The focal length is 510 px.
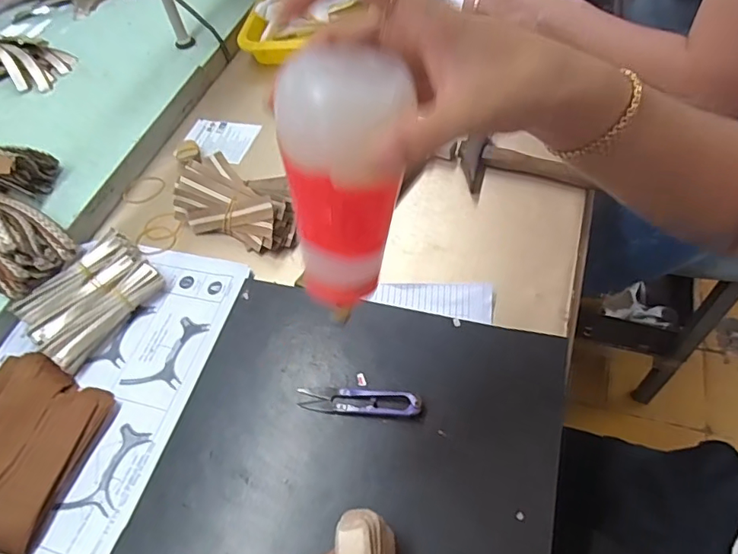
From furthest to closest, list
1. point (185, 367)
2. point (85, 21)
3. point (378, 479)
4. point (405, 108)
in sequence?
point (85, 21), point (185, 367), point (378, 479), point (405, 108)

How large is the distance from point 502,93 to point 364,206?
0.264ft

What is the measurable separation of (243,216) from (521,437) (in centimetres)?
35.4

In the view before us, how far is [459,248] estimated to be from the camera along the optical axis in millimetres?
536

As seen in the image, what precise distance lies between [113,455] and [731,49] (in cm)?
64.4

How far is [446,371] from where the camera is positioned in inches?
16.82

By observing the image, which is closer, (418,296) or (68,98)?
(418,296)

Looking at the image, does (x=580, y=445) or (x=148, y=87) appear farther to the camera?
(x=148, y=87)

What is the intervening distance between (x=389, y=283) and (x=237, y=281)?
6.13 inches

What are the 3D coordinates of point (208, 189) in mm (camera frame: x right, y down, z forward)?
(-175, -95, 558)

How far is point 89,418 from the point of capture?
45.4cm

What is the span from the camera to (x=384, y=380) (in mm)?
432

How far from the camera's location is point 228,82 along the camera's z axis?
781mm

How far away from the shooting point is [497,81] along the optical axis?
23.3 centimetres

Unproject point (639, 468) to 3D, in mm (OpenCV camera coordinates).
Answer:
(252, 179, 480)

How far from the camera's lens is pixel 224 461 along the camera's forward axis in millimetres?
410

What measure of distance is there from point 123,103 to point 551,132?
0.618 meters

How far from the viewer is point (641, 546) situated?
14.98 inches

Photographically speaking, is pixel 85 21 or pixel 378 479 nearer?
pixel 378 479

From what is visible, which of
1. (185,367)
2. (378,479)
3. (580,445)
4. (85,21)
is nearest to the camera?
(378,479)

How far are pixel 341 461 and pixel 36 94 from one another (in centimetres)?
68.5

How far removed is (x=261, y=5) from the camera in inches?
30.16

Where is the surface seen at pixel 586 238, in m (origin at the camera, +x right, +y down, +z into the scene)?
(0.229, -0.040, 0.540)
